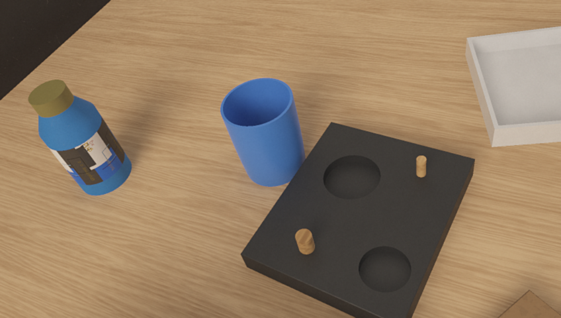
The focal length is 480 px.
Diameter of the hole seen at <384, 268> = 3.3 cm
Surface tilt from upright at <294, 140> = 1°
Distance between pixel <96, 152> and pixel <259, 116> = 13.8 cm
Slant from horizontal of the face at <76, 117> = 60°
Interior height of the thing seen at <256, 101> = 6.7 cm
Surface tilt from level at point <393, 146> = 0°
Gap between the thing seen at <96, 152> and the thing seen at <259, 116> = 10.8 cm
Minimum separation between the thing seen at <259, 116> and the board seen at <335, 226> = 0.6 cm
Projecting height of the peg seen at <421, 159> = 1.6 cm
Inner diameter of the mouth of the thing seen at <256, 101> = 5.2 cm
